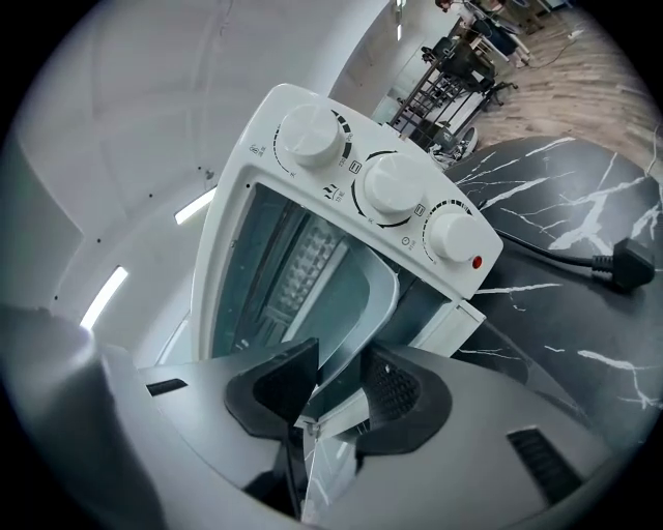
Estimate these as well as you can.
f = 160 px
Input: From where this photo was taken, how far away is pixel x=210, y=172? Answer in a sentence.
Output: The z-distance from the camera to pixel x=210, y=172 is 66.0 in.
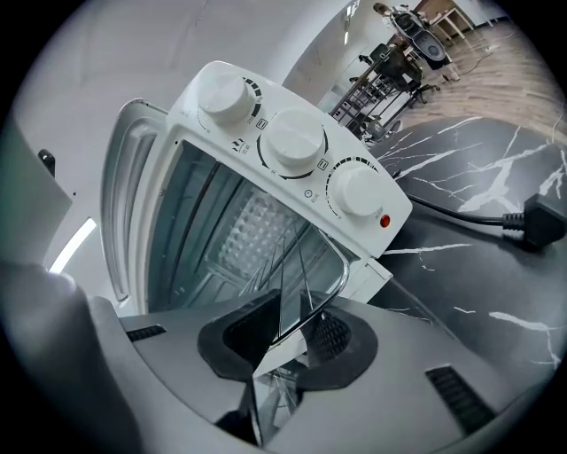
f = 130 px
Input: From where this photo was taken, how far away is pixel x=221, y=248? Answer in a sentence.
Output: The z-distance from the camera to pixel x=221, y=248 is 14.6 in.
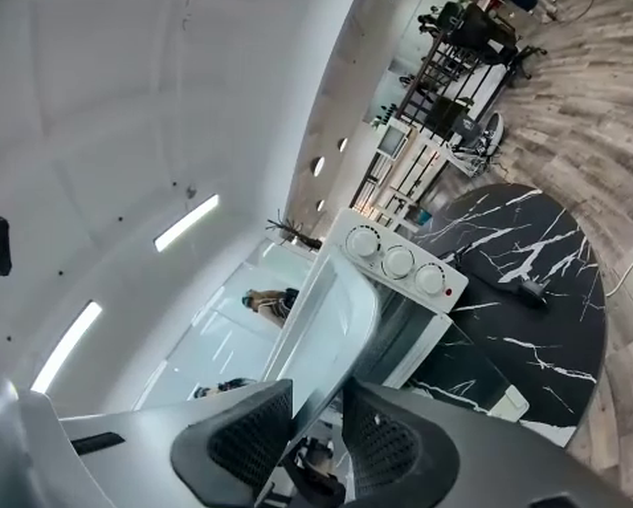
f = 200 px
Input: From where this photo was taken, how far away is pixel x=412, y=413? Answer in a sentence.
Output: The z-distance from the camera to pixel x=412, y=413 is 2.3 in.
